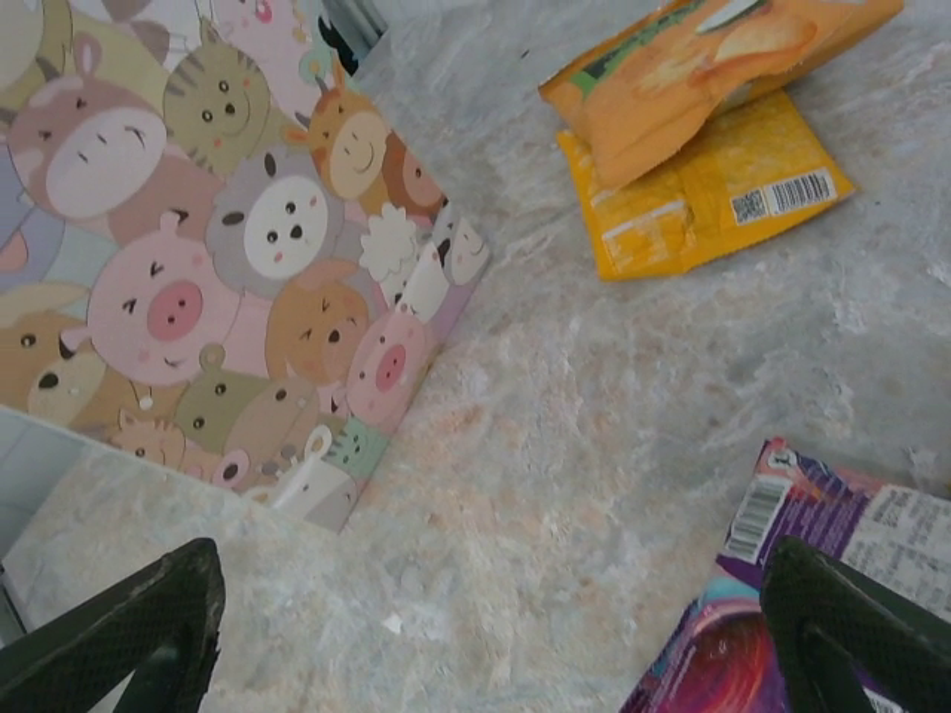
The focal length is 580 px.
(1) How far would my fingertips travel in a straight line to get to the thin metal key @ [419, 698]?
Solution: Can't see any thin metal key
